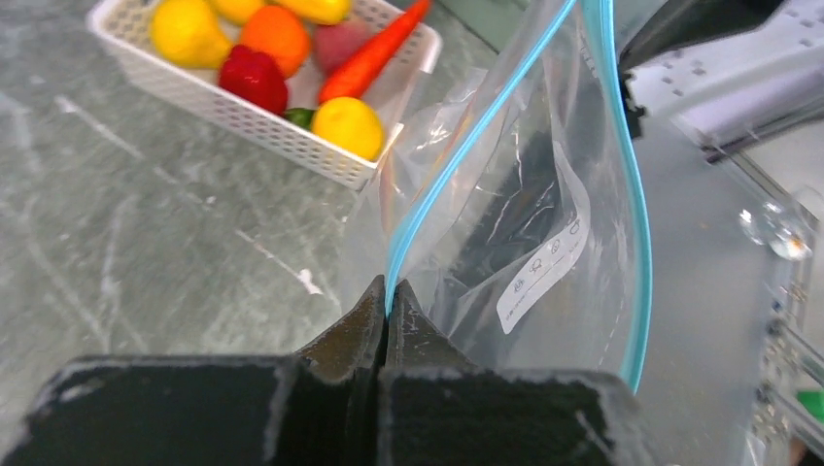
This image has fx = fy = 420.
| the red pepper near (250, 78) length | 2.7 inches |
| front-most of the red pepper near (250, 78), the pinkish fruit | the red pepper |
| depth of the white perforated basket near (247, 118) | 16.4 inches |
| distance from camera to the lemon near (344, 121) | 16.8 inches |
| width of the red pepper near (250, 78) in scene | 1.9 inches |
